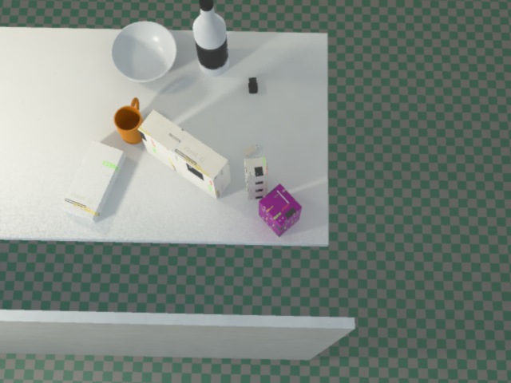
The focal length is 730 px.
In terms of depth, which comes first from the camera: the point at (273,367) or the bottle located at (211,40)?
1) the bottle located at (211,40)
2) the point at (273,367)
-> 1
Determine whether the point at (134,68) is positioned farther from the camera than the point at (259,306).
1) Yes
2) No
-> 2
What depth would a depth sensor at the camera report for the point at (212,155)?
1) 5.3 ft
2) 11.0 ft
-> 1
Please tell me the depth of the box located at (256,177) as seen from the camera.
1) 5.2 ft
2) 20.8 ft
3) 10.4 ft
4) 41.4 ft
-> 1
